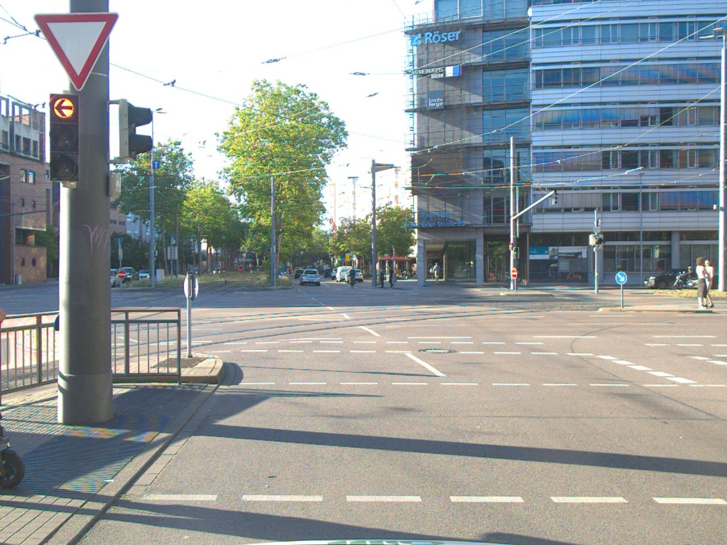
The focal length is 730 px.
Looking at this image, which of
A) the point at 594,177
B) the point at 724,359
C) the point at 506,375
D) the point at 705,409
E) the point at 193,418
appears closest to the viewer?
the point at 193,418

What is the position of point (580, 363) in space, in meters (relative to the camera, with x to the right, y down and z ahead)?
(3.69, 1.48, 12.59)

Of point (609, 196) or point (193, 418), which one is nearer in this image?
point (193, 418)

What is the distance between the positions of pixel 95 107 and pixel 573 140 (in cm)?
5727

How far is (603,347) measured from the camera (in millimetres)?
15090

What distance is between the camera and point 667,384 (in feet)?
33.9

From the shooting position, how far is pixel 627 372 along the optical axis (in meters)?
11.6

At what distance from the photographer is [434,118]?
64.5 m

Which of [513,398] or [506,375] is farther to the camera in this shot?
[506,375]

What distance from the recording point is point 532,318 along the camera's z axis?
22.7m

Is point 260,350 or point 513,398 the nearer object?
point 513,398

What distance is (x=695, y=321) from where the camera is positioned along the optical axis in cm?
2161

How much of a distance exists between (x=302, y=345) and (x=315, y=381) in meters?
4.79

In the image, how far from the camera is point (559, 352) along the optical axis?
14.2m

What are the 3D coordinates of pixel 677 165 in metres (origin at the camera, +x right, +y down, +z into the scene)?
(25.32, -8.19, 59.73)

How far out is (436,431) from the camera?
23.7 ft

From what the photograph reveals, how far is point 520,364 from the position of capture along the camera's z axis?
12367 mm

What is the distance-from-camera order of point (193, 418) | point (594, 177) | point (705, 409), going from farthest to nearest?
1. point (594, 177)
2. point (705, 409)
3. point (193, 418)

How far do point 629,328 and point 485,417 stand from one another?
12.6m

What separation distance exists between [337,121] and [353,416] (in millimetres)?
67441

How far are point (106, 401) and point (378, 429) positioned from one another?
2.75 meters

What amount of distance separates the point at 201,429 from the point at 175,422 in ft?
1.14

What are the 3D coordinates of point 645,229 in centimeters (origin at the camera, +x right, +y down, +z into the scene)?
(2281, -337, 5993)
